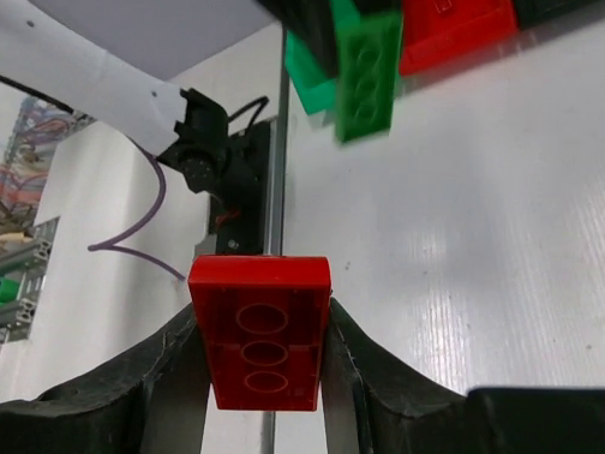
- the green lego brick @ (371, 43) long side: 6 centimetres
- the green lego brick @ (371, 43) z distance from camera: 22 centimetres
- grip width for the green lego brick @ (371, 43): 3 centimetres
